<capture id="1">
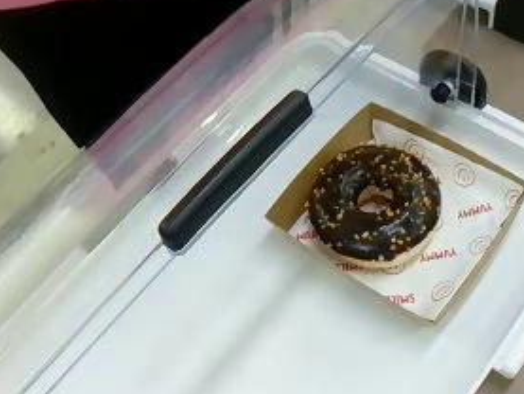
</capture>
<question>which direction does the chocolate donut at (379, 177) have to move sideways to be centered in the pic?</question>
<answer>left</answer>
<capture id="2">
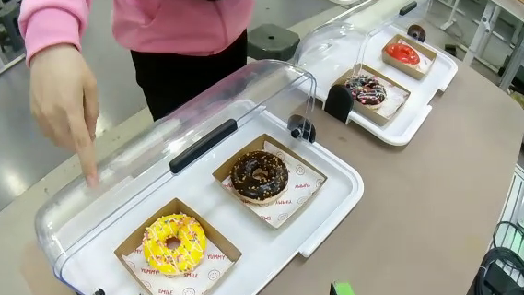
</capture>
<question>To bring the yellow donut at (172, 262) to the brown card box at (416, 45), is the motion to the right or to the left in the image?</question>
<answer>right</answer>
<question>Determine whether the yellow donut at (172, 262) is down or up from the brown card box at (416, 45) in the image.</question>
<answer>down</answer>
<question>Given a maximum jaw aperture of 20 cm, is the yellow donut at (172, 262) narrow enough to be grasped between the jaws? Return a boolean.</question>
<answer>true</answer>
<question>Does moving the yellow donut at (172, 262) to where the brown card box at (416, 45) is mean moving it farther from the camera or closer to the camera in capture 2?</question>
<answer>farther</answer>
